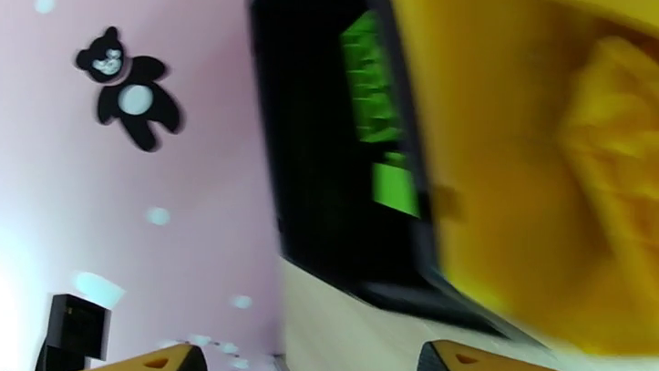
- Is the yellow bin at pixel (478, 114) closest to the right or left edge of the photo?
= right
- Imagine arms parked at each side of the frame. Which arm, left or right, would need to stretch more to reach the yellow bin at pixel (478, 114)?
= left
